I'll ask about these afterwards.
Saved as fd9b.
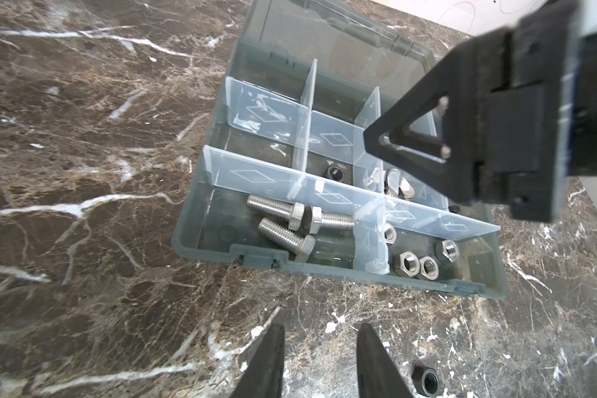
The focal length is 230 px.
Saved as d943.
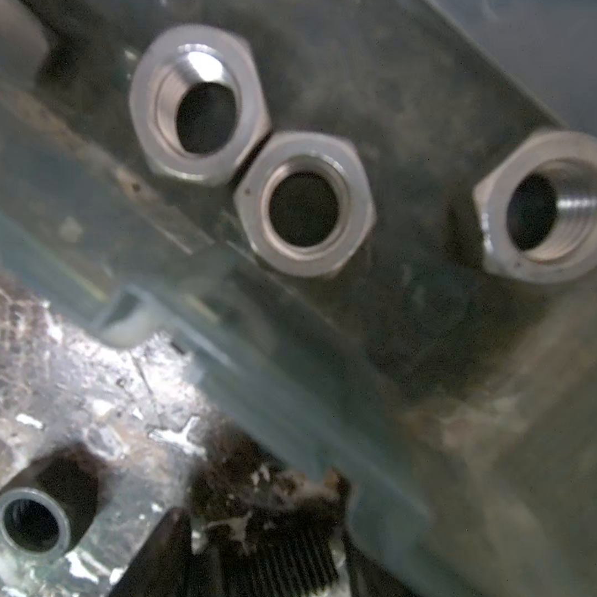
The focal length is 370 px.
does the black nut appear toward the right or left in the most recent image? Left
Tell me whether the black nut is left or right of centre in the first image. Right
